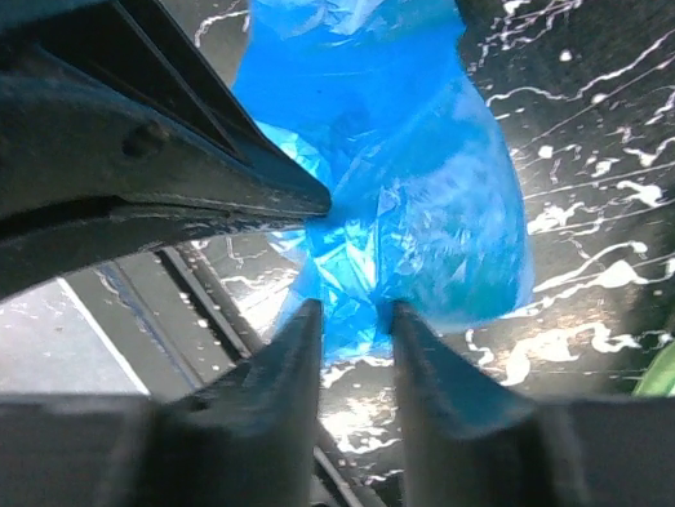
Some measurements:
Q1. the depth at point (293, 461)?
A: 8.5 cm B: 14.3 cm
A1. A

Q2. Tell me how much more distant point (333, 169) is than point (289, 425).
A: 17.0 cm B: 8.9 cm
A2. B

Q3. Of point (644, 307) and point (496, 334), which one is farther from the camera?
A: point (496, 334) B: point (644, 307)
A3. A

